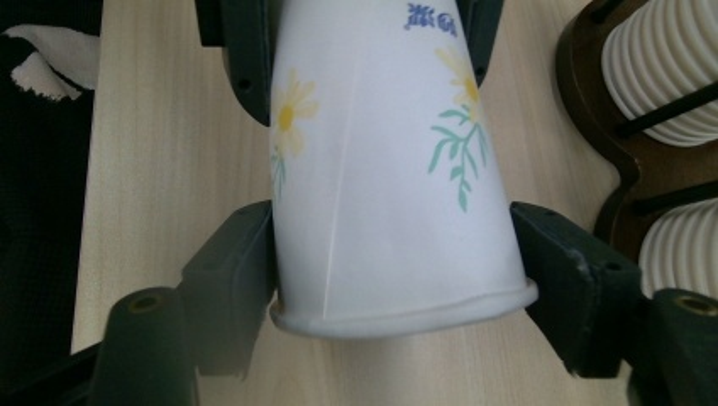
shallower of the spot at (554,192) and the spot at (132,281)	spot at (132,281)
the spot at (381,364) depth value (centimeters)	14.2
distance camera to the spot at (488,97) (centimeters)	17.9
